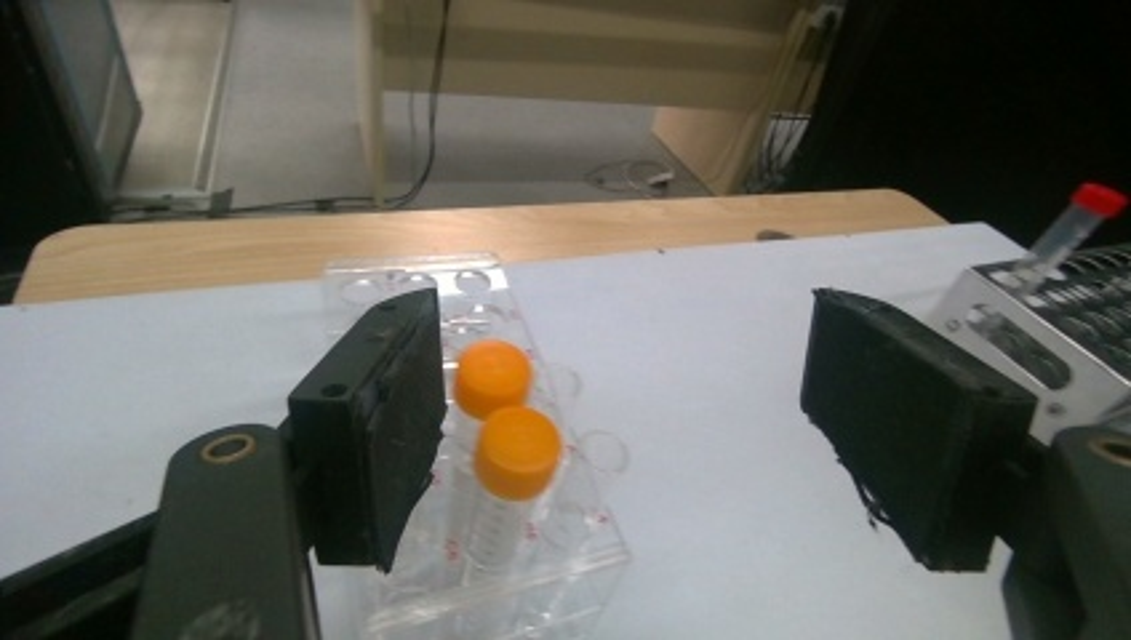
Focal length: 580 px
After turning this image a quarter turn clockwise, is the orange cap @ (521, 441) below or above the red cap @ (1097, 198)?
Above
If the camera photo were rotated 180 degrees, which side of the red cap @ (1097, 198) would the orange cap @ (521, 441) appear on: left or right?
Right
